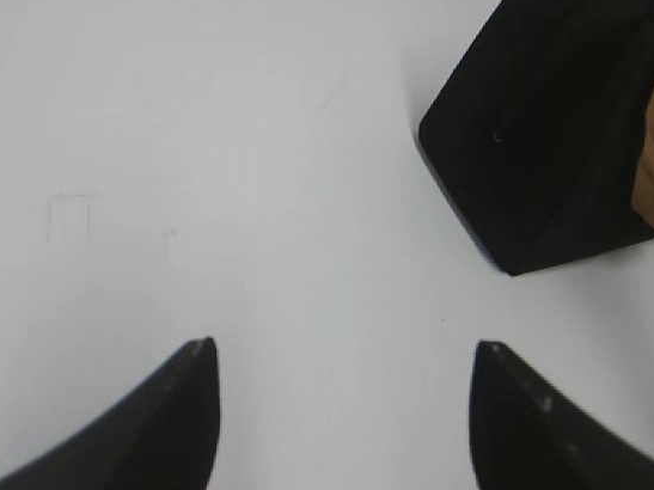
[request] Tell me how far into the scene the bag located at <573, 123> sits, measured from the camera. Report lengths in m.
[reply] 0.313
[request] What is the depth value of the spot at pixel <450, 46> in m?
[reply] 0.540
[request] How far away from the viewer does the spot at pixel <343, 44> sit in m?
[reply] 0.518
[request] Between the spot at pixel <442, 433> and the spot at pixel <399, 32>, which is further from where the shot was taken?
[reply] spot at pixel <399, 32>
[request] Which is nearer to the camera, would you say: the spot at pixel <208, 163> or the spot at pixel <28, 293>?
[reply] spot at pixel <28, 293>
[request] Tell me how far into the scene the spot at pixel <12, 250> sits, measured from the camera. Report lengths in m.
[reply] 0.346
